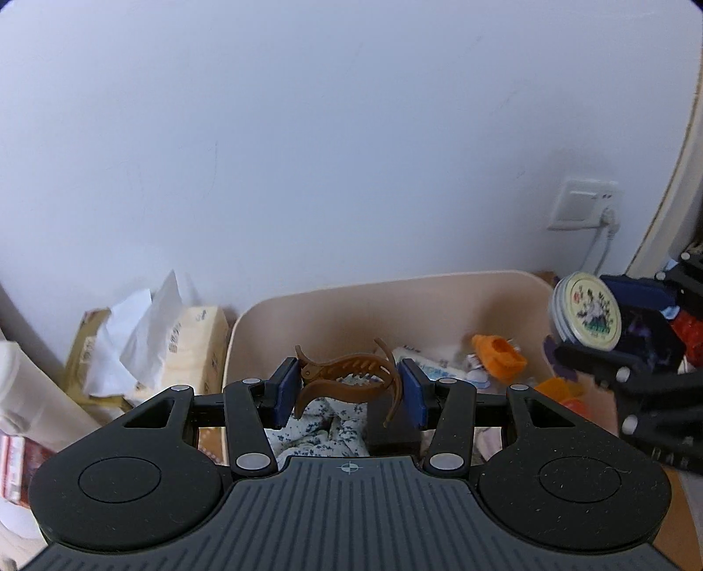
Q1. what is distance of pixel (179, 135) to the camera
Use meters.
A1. 0.229m

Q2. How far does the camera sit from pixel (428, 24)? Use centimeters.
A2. 20.6cm

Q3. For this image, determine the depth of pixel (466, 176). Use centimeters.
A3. 32.6cm

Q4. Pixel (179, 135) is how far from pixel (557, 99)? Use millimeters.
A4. 395mm

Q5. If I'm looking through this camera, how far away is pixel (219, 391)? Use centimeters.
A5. 31.2cm

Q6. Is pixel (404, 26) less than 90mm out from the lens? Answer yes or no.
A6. no

